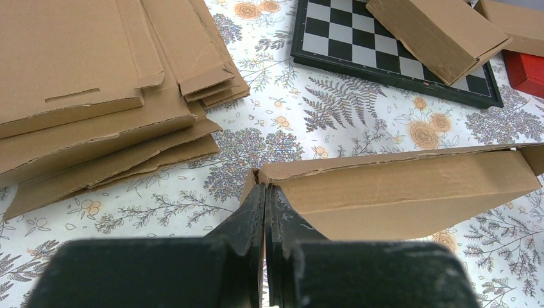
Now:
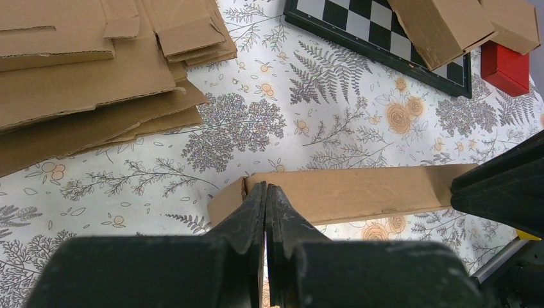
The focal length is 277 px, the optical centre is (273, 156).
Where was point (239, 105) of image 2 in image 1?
[256, 137]
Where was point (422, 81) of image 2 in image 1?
[443, 98]
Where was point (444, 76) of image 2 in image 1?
[466, 89]
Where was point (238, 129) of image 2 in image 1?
[257, 159]
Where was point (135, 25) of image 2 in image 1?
[160, 77]
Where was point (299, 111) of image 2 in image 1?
[316, 138]
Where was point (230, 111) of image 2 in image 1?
[248, 144]
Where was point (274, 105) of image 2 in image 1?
[290, 135]
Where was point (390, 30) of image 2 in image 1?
[397, 56]
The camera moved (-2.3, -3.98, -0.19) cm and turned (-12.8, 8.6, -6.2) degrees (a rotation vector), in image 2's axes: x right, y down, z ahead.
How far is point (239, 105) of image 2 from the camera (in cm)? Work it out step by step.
Same point in image 1: (256, 137)
Lens distortion: small
Corrected for the turn = (256, 137) rotated by (12.8, -8.6, 6.2) degrees = (218, 67)
Shift in y = 67 − 105 = -38 px
Pixels from centre = 67 − 156 = -89 px
Depth = (focal length × move down − pixels from centre × move ahead) ÷ shift = (277 × (-3.98) − (-89) × (-0.19)) ÷ (-38) = (-1102.46 − 16.91) ÷ (-38) = -1119.37 ÷ (-38) = 29.5 cm
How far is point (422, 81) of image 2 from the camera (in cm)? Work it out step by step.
Same point in image 1: (443, 98)
Lens distortion: small
Corrected for the turn = (443, 98) rotated by (12.8, -8.6, 6.2) degrees = (407, 54)
Shift in y = 54 − 81 = -27 px
Pixels from centre = 54 − 156 = -102 px
Depth = (focal length × move down − pixels from centre × move ahead) ÷ shift = (277 × (-3.98) − (-102) × (-0.19)) ÷ (-27) = (-1102.46 − 19.38) ÷ (-27) = -1121.84 ÷ (-27) = 41.5 cm
